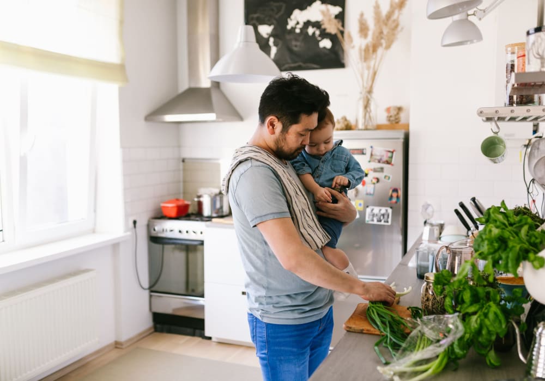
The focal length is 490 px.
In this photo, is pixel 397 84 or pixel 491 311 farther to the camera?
pixel 397 84

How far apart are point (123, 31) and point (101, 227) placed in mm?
1592

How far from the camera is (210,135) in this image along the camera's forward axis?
4.66 meters

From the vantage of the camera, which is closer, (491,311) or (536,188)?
(491,311)

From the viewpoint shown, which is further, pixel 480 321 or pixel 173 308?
pixel 173 308

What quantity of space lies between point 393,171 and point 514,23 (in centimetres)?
124

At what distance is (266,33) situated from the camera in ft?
14.4

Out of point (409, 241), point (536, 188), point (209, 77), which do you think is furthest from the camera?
point (409, 241)

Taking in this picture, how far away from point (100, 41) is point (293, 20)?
1645mm

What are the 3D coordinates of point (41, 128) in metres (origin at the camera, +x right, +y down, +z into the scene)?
(-1.64, -0.44, 3.47)

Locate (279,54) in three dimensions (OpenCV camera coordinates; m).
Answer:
(0.06, -1.21, 4.35)

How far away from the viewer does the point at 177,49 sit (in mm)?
4680

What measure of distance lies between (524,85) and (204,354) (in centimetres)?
316

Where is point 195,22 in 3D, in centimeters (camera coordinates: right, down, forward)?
(-69, -153, 444)

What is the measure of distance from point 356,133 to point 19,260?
2.43m

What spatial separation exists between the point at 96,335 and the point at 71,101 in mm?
1782

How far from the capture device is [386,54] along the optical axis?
158 inches

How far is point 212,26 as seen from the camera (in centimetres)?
445

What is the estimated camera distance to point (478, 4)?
206cm

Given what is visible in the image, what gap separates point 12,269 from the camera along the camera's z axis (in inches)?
115

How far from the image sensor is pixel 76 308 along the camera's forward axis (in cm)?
349

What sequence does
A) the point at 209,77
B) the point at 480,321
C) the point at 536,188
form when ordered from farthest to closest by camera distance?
the point at 536,188 → the point at 209,77 → the point at 480,321

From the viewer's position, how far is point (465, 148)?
360 cm
